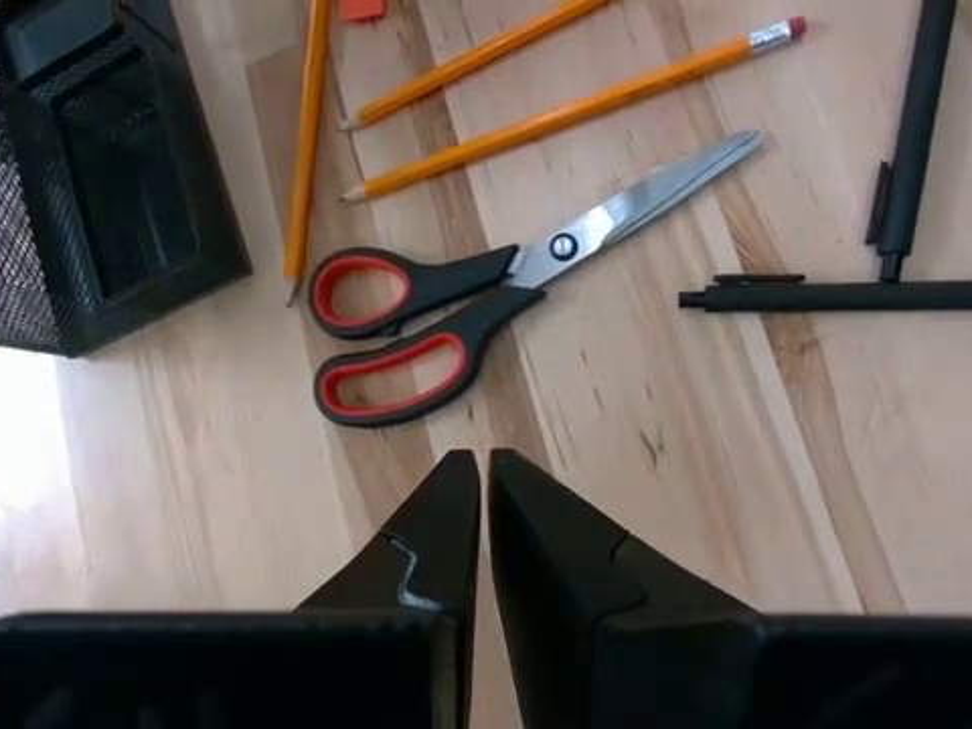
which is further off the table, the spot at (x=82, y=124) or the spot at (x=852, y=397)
the spot at (x=82, y=124)

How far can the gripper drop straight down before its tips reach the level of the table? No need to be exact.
0.14m

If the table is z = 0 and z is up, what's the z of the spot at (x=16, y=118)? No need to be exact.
0.05m

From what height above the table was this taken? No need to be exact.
0.25m

